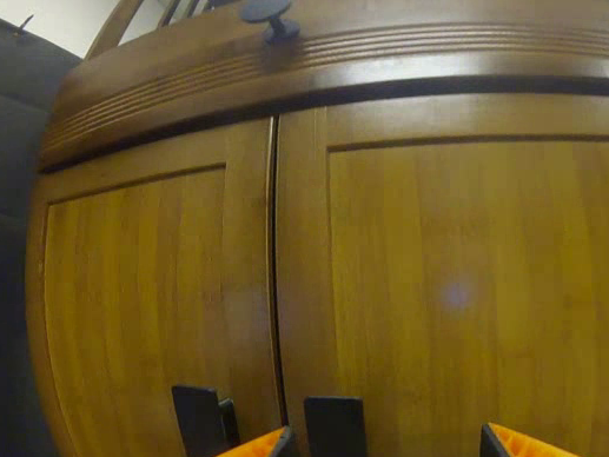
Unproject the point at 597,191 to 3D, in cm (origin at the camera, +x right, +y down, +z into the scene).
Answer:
(16.9, -3.0, 17.2)

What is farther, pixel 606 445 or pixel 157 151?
pixel 157 151

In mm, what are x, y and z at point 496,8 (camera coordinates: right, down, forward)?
(126, -191, 208)

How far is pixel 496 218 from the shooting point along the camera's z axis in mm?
191

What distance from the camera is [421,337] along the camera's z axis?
0.635 feet

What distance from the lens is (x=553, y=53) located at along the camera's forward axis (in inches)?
7.32

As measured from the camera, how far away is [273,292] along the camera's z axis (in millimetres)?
227

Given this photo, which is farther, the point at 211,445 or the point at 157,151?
the point at 157,151

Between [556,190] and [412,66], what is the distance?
127 mm

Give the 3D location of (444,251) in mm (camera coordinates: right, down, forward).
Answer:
(77, 14, 198)

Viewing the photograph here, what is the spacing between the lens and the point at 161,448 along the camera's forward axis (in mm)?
237

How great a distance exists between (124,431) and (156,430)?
1.68 inches

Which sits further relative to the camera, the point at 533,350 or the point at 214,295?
the point at 214,295

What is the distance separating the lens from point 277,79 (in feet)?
0.812

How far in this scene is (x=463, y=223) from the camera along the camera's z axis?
197 millimetres

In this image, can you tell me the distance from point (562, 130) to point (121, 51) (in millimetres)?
414

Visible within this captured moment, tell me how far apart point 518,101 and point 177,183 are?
9.39 inches

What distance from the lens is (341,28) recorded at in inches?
9.61

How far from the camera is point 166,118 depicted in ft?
0.903

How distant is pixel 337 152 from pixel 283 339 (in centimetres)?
13.4

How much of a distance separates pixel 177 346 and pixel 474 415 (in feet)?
0.655
